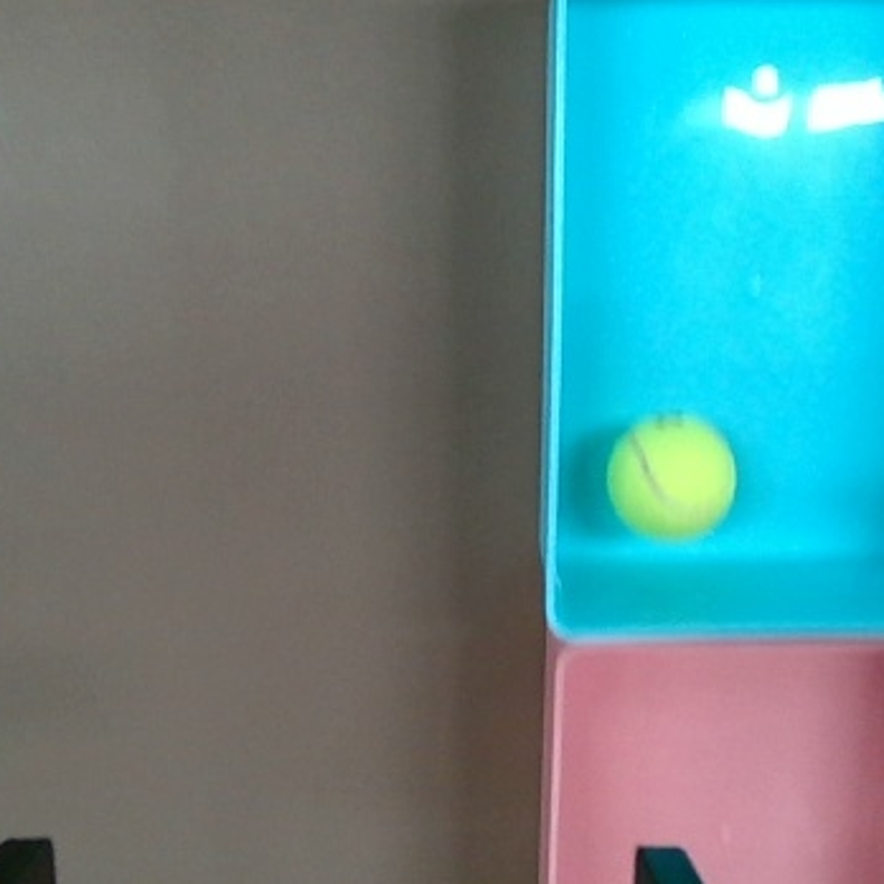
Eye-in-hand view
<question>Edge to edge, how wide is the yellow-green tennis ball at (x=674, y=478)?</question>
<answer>6.4 cm</answer>
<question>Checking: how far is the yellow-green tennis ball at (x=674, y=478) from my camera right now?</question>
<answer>48.7 cm</answer>
